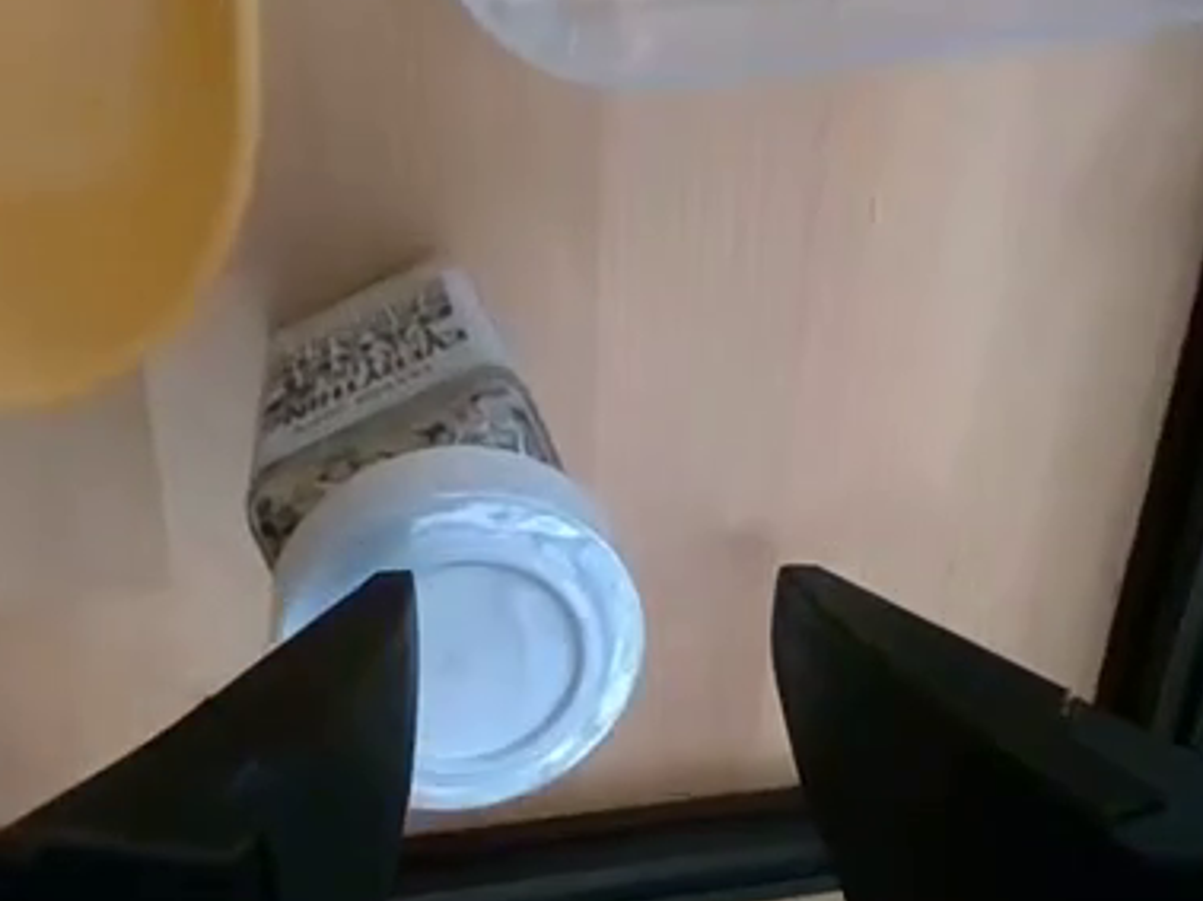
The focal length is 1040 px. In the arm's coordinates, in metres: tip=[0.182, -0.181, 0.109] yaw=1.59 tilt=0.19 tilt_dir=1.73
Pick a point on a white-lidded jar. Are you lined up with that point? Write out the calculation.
White-lidded jar: pixel (412, 482)
Spot straight below the gripper: (541, 547)
Gap right in the image ≈ -0.015 m
Gap up in the image ≈ 0.006 m
Image right, in the arm's axes = (cos(yaw), sin(yaw)) = (cos(1.59), sin(1.59)) = (-0.019, 1.000)
Image up, in the arm's axes = (-sin(yaw), cos(yaw)) = (-1.000, -0.019)
Move = gap right × image right + gap up × image up = -0.015 × (-0.019, 1.000) + 0.006 × (-1.000, -0.019) = (-0.006, -0.015) m
Target = tip + move = (0.182, -0.181) + (-0.006, -0.015) = (0.176, -0.196) m
Distance to move = √((-0.006)² + (-0.015)²) = 0.016 m
Lined up (within 0.02 m)? 0.016 < 0.02, so yes
